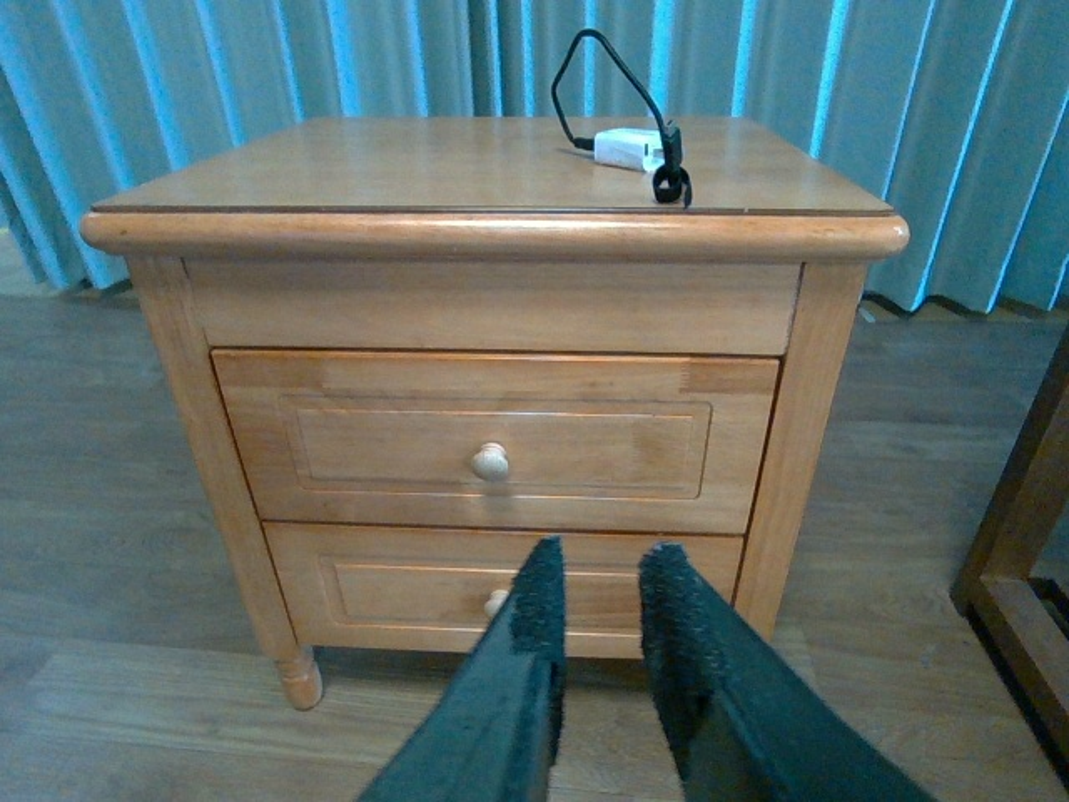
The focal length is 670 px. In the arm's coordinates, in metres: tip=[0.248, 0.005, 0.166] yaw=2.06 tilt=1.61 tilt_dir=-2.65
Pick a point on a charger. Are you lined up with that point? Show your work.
Charger: at (630, 149)
Going straight down, the gripper lands: below the image
Error right in the image ≈ 0.058 m
Error up in the image ≈ 0.421 m
Image right, in the arm's axes = (cos(yaw), sin(yaw)) = (cos(2.06), sin(2.06)) = (-0.470, 0.883)
Image up, in the arm's axes = (-sin(yaw), cos(yaw)) = (-0.883, -0.470)
Move = error right × image right + error up × image up = 0.058 × (-0.470, 0.883) + 0.421 × (-0.883, -0.470) = (-0.399, -0.147) m
Goal = tip + move = (0.248, 0.005) + (-0.399, -0.147) = (-0.151, -0.142) m
Distance to move = √((-0.399)² + (-0.147)²) = 0.425 m
Lined up (within 0.02 m)? 0.425 ≥ 0.02, so no
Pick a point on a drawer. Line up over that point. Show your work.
Drawer: at (496, 438)
Going straight down, the gripper lands: below the image
Error right in the image ≈ -0.041 m
Error up in the image ≈ 0.320 m
Image right, in the arm's axes = (cos(yaw), sin(yaw)) = (cos(2.06), sin(2.06)) = (-0.470, 0.883)
Image up, in the arm's axes = (-sin(yaw), cos(yaw)) = (-0.883, -0.470)
Move = error right × image right + error up × image up = -0.041 × (-0.470, 0.883) + 0.320 × (-0.883, -0.470) = (-0.263, -0.187) m
Goal = tip + move = (0.248, 0.005) + (-0.263, -0.187) = (-0.015, -0.182) m
Distance to move = √((-0.263)² + (-0.187)²) = 0.323 m
Lined up before the move (within 0.02 m)? 0.323 ≥ 0.02, so no
